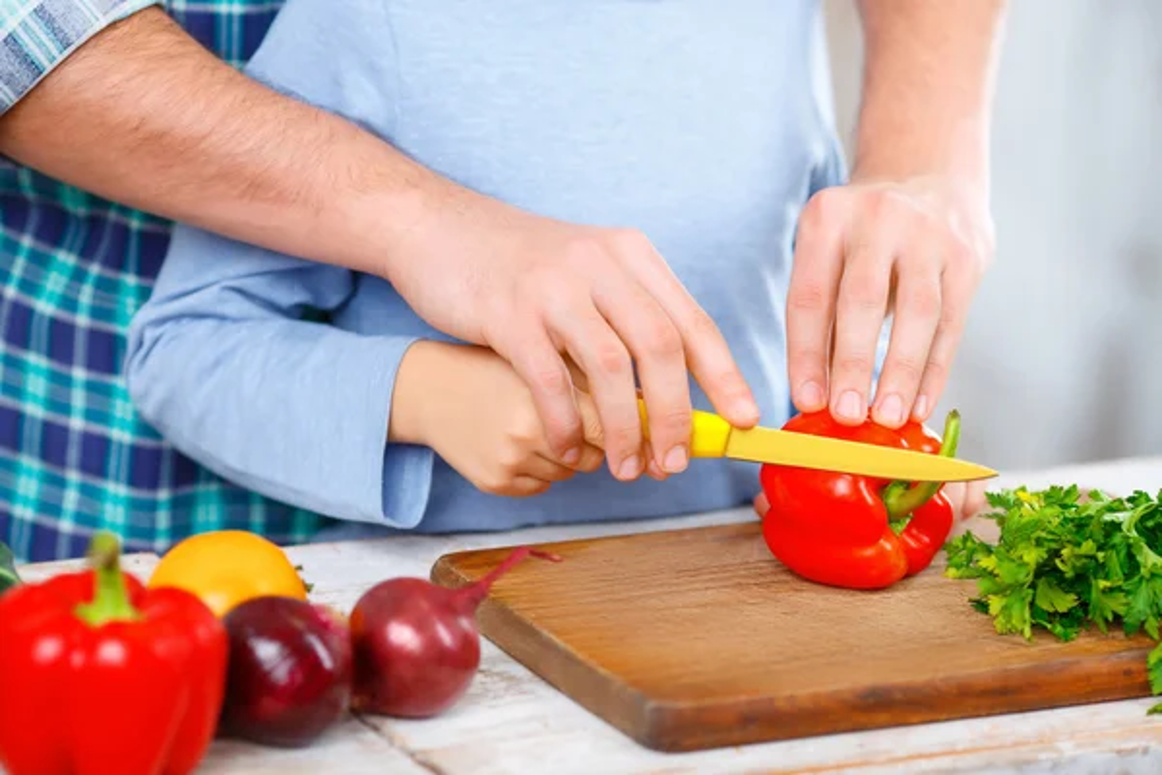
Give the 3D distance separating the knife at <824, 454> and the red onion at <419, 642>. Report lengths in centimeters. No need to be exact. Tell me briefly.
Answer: Straight line: 26 cm.
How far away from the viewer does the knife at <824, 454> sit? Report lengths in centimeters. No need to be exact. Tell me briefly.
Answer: About 108 cm from the camera.
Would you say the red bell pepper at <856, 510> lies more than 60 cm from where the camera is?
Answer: Yes.
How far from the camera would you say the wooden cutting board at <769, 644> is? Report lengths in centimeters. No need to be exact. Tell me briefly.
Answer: Around 98 cm.
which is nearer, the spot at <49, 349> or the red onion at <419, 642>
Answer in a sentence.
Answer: It looks like the red onion at <419, 642> is nearer.
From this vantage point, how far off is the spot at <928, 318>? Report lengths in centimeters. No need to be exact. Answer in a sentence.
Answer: The depth is 112 cm.
